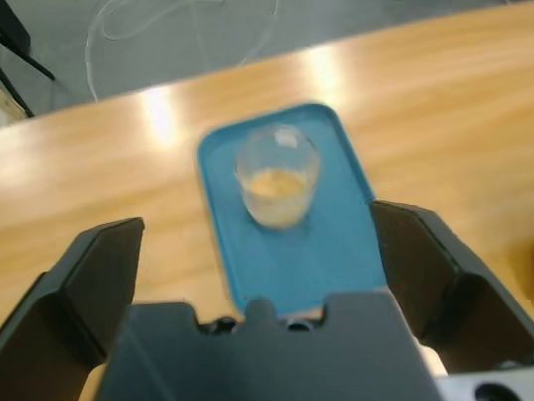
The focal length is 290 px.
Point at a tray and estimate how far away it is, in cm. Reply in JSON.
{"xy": [328, 254], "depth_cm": 29.8}
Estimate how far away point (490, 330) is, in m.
0.07
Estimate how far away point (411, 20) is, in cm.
134.2
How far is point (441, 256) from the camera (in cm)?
7.7
